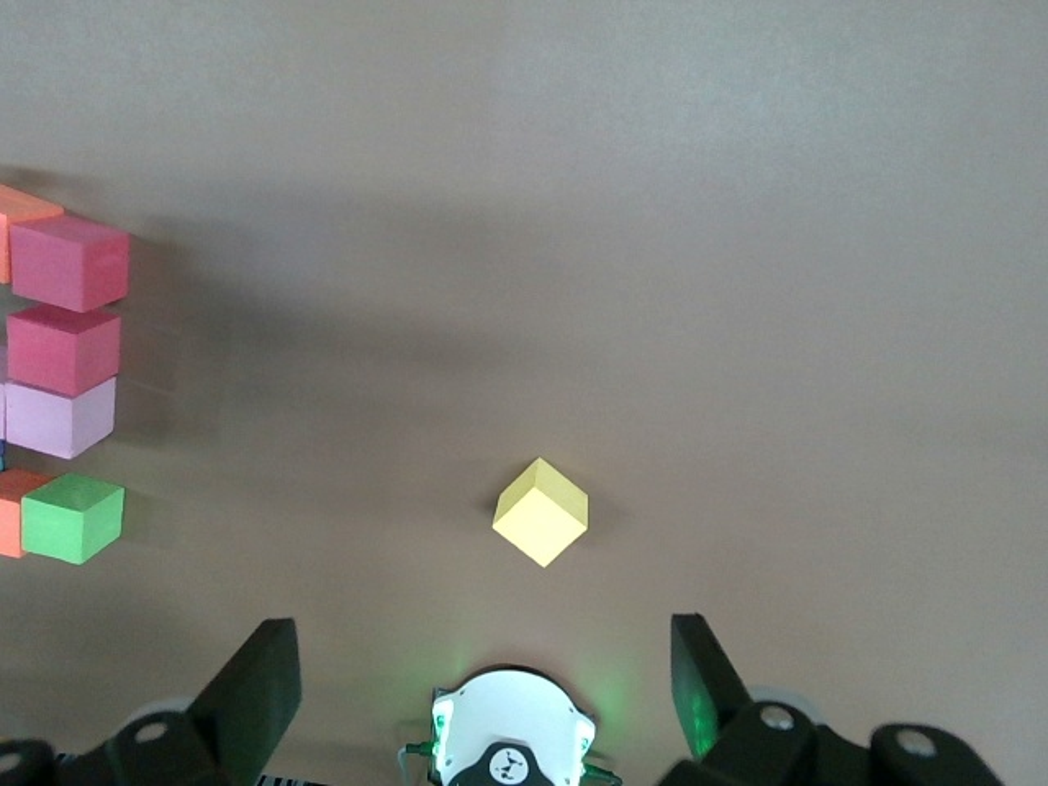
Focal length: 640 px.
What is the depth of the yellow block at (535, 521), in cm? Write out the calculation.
Physical size ≈ 7.9 cm
Edge pixels: (516, 545), (569, 480)
Apparent size = √((569 − 516)² + (545 − 480)²) = 84 px
Depth = focal length × physical size ÷ apparent size = 640 × 7.9 ÷ 84 = 60.2 cm
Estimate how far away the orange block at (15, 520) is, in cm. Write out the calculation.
Physical size ≈ 8.5 cm
Edge pixels: (8, 556), (27, 471)
Apparent size = √((27 − 8)² + (556 − 471)²) = 87 px
Depth = focal length × physical size ÷ apparent size = 640 × 8.5 ÷ 87 = 62.5 cm
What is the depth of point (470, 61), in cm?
48.7
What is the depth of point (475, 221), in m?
0.532
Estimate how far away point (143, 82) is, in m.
0.512
